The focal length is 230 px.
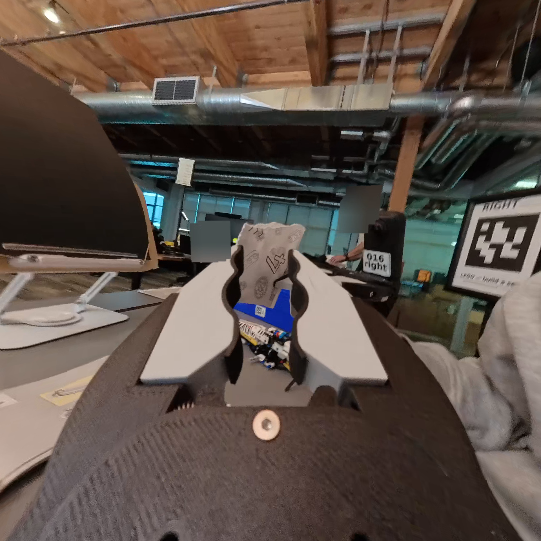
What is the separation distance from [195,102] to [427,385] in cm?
353.7

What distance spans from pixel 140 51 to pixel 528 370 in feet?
15.434

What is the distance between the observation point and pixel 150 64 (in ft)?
10.781

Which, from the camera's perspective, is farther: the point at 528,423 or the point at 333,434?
the point at 528,423

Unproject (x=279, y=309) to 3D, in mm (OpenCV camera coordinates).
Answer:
(27, 115, 672)

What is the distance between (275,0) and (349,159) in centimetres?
302.9

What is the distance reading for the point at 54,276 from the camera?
3.487 m

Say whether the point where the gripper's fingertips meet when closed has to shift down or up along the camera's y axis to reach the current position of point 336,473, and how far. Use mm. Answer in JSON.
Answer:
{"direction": "down", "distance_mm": 53}

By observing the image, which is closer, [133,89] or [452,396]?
[452,396]

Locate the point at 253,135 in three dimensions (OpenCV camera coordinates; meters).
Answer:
(-0.337, -2.629, 4.417)

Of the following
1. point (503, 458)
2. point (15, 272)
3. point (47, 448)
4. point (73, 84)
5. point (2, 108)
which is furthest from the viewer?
point (73, 84)

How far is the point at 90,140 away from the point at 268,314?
619mm

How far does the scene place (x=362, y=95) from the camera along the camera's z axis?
2.408m

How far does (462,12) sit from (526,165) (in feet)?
5.914

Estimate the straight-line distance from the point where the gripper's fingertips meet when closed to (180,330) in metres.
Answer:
0.089

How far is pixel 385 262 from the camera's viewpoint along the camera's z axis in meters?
0.282

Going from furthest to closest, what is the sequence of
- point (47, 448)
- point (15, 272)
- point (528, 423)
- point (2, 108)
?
point (2, 108) → point (15, 272) → point (528, 423) → point (47, 448)

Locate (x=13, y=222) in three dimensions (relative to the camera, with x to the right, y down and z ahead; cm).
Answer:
(-36.7, -6.9, 32.5)

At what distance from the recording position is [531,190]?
1.878 feet

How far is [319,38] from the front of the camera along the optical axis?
7.541ft

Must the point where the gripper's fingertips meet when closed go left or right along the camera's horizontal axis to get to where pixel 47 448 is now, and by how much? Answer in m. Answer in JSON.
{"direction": "left", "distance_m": 0.195}

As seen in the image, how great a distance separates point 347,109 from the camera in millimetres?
2450

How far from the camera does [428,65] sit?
2.503 m

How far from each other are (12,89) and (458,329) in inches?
179.23

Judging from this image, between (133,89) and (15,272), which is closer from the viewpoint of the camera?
(15,272)

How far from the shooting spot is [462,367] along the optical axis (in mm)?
310

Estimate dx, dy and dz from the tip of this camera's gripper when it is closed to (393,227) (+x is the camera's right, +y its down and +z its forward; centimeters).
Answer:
(14.4, -3.6, 11.3)
